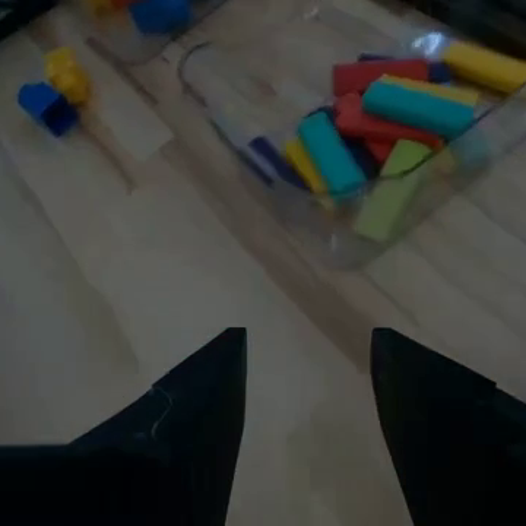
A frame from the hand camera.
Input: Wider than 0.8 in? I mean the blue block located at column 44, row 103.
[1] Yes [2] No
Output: 1
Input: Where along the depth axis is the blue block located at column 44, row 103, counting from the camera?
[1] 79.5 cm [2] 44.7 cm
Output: 2
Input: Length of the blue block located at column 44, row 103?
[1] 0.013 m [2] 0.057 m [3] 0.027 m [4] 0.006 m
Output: 2
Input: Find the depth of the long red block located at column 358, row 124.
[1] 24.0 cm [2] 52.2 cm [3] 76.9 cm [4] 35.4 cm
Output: 4
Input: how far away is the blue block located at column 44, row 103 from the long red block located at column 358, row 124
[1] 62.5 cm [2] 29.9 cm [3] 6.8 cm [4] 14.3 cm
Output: 2
